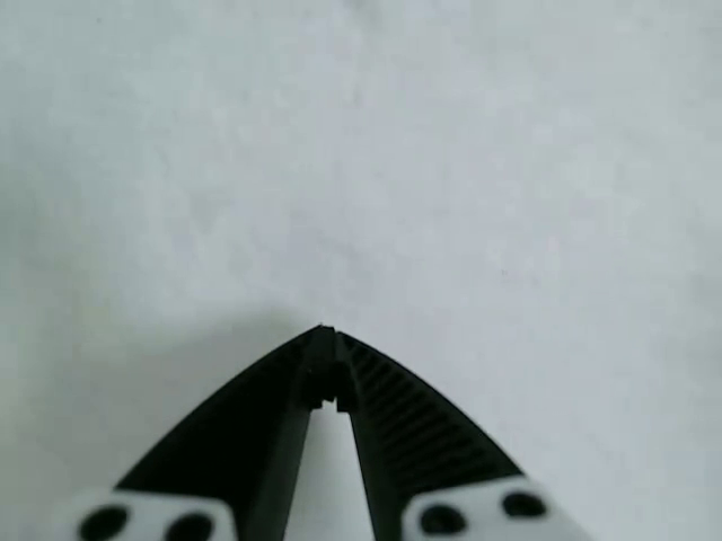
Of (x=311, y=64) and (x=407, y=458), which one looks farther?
(x=311, y=64)

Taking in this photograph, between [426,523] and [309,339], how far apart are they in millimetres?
60

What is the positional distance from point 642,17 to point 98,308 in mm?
196

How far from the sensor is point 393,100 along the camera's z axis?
0.163 m

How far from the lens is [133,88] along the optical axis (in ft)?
0.519

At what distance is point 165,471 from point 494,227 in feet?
0.386

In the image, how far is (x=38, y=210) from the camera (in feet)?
0.510

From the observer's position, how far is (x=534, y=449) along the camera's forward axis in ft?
0.527

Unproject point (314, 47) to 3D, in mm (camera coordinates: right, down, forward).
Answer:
(-12, -68, 161)

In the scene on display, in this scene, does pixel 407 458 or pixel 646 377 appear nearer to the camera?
pixel 407 458

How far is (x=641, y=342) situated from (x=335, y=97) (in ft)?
0.412

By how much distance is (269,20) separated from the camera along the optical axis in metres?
0.160

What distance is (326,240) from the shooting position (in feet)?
0.519

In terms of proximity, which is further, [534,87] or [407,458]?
[534,87]

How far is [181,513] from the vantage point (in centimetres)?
7.4

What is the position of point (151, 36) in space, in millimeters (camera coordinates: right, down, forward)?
(-62, -71, 159)

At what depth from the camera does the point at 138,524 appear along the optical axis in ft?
0.237

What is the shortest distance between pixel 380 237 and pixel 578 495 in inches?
4.01

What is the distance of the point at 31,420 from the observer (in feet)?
0.504

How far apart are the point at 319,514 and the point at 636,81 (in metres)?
0.171

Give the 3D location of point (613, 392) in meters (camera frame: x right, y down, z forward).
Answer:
(0.083, 0.041, 0.164)
